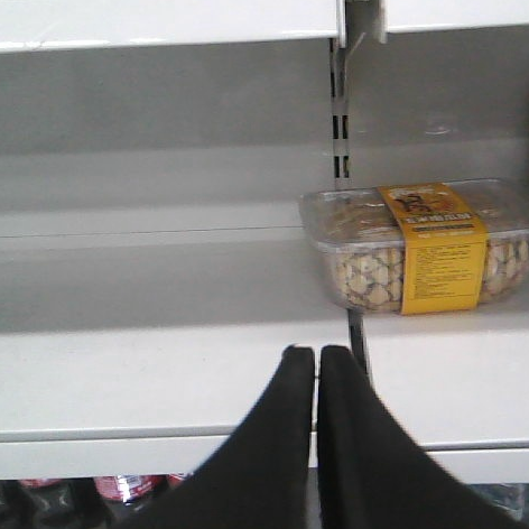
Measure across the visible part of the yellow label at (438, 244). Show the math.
True size ≈ 7.2 cm
Endpoints: (406, 251), (486, 236)
Apparent size = √((486 - 406)² + (251 - 236)²) = 81 px
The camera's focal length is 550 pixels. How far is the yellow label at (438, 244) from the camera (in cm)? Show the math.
Distance = focal length · true size / apparent size = 550 · 7.2 / 81 = 48.9 cm
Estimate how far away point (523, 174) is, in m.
0.69
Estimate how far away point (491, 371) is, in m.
0.46
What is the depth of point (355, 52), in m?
0.62
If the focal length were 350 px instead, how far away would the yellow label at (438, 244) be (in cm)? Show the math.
Distance = focal length · true size / apparent size = 350 · 7.2 / 81 = 31.1 cm
